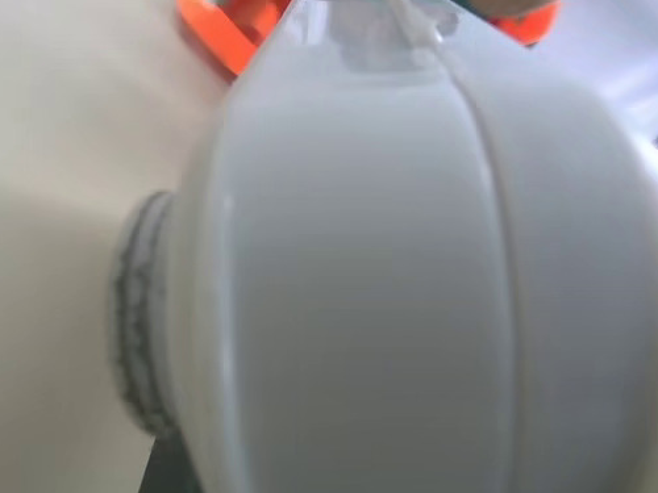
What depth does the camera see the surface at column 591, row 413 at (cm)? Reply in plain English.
The range from the camera to the surface at column 591, row 413 is 5.1 cm.
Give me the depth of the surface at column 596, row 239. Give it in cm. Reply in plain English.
From the viewpoint of this photo, the surface at column 596, row 239 is 5.1 cm away.
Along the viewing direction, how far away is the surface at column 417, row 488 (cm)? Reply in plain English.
Looking through the camera, the surface at column 417, row 488 is about 5.3 cm away.
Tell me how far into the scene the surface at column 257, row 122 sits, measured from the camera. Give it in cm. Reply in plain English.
The distance between the lens and the surface at column 257, row 122 is 5.8 cm.
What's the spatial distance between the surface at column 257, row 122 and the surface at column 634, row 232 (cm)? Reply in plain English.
A string stretched from the surface at column 257, row 122 to the surface at column 634, row 232 would measure 4.0 cm.
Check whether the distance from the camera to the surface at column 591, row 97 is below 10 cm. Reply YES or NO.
YES
